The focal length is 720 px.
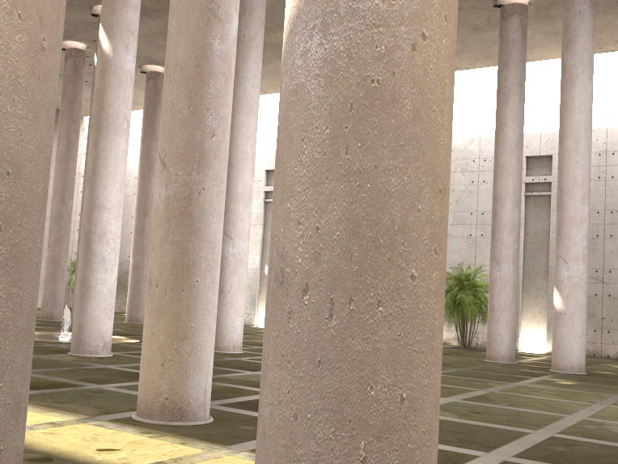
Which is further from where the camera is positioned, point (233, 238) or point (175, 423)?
point (233, 238)

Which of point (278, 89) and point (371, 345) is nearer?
point (371, 345)

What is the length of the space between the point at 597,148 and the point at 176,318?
22523 millimetres

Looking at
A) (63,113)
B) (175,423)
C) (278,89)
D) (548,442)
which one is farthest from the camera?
(278,89)

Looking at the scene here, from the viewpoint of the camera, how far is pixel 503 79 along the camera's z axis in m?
20.8

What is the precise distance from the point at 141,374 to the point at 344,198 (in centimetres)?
544

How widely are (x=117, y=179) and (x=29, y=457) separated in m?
9.45

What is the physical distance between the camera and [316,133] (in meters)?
2.98

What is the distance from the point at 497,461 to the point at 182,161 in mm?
4392

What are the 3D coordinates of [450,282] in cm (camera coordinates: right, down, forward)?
(517, 184, 2645)

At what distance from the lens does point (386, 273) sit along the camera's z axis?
2875mm

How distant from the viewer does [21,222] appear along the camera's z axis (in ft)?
11.1

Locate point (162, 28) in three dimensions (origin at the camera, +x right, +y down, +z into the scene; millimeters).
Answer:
(-5156, -7127, 25080)

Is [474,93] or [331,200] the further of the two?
[474,93]

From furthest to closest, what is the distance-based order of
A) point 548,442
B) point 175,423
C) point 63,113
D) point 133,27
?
point 63,113, point 133,27, point 548,442, point 175,423

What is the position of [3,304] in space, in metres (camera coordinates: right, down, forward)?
(-1.42, 0.33, 3.29)

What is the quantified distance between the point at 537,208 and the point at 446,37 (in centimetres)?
2557

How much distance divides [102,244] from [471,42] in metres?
15.8

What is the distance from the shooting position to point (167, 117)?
311 inches

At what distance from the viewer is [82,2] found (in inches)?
912

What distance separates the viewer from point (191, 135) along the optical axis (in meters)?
7.77

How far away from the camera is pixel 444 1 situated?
10.2 ft

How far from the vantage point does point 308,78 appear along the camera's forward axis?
304 centimetres
